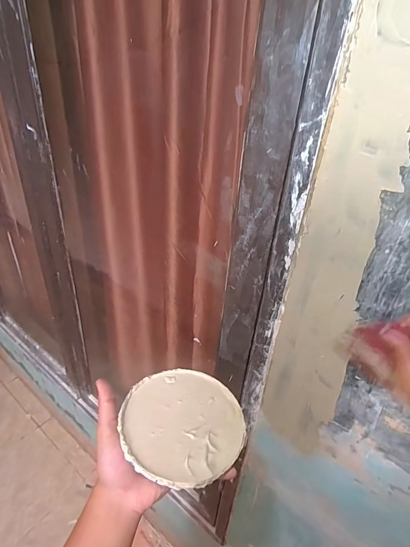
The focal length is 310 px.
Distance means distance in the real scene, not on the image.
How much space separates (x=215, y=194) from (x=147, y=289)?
514 mm

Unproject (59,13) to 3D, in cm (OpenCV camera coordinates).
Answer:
(-34.3, -61.5, 74.7)

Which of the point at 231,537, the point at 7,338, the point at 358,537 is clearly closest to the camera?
the point at 358,537

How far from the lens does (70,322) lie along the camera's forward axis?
3.558 ft

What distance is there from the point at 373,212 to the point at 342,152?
0.258 feet

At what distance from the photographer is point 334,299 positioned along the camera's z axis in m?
0.439

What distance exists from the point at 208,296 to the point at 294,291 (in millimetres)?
573

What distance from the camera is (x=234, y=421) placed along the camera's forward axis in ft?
1.261

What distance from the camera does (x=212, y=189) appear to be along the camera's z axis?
0.852 m

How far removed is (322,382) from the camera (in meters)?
0.500

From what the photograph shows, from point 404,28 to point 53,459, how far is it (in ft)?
5.764

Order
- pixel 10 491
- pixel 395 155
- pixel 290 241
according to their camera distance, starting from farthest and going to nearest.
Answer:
1. pixel 10 491
2. pixel 290 241
3. pixel 395 155

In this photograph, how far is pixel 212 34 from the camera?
66.7cm

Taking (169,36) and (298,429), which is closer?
(298,429)

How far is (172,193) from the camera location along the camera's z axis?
32.47 inches

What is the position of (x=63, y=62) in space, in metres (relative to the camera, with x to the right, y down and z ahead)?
(-0.354, -0.527, 0.788)

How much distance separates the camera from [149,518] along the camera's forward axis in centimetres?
123.8

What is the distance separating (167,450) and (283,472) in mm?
411

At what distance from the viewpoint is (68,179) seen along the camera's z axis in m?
0.887

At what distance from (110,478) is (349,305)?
35.9cm

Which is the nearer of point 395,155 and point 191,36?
point 395,155

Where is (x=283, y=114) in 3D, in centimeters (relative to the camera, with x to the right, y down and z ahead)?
(9.8, -20.0, 39.9)

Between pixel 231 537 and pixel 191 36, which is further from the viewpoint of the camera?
pixel 231 537
